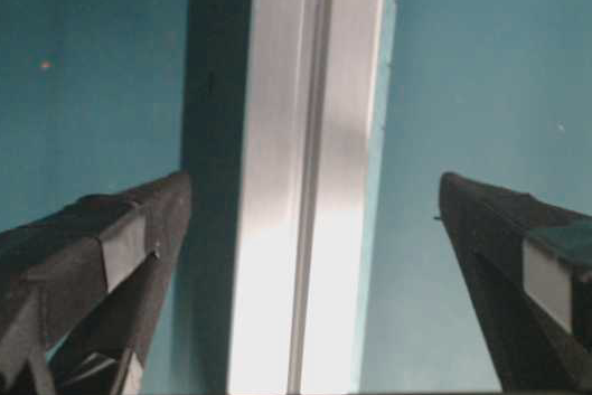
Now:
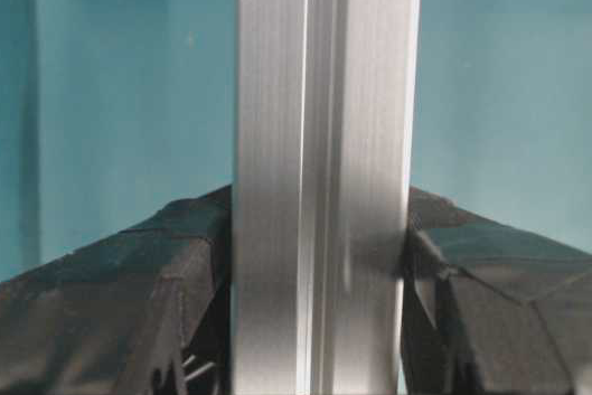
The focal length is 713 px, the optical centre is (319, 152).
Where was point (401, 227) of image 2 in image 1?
moved
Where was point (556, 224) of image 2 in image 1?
out of view
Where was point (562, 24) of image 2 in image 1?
out of view
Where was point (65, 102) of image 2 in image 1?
out of view
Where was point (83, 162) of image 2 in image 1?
out of view
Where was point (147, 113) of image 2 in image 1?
out of view
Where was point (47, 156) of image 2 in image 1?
out of view
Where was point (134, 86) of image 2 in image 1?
out of view
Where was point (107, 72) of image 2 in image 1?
out of view
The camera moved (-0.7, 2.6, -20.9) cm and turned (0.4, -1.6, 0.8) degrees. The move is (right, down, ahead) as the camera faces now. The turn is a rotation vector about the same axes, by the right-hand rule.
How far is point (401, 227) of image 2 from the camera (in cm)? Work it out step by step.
Same point in image 1: it moved, so can't triangulate
Depth by eye: about 11.8 cm
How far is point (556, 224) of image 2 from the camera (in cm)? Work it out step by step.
Same point in image 1: out of view, so can't triangulate
Depth by eye: about 44.1 cm
